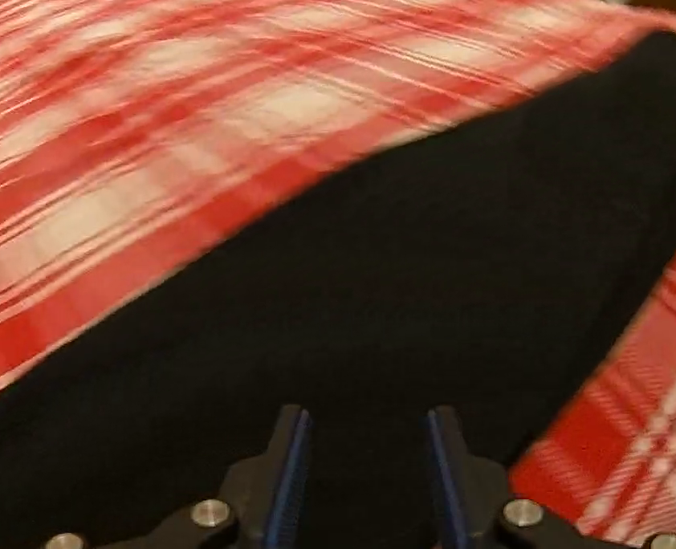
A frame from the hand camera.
Operator: Not the pixel distance, the real one: how far is point (x=323, y=116) from point (x=506, y=128) in cm? Return JSON.
Robot: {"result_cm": 11.6}
Operator: By how much does the camera's distance to point (x=91, y=452) exceed its distance to point (x=164, y=538) in cm? Return JSON.
Robot: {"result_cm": 8.0}
Operator: Estimate the camera's range to point (x=50, y=174). Answer in cm. Return JSON.
Robot: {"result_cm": 28.7}
Operator: From this vantage point, how far off is point (x=583, y=501) in cm? Return JSON.
Robot: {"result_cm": 15.1}
Operator: Judging from the image, how far is point (x=177, y=89) from point (x=583, y=501) in cm? Return JSON.
Robot: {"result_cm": 37.4}
Operator: Camera-to-point (x=506, y=128) range in cm? Return JSON.
Robot: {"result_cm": 27.3}
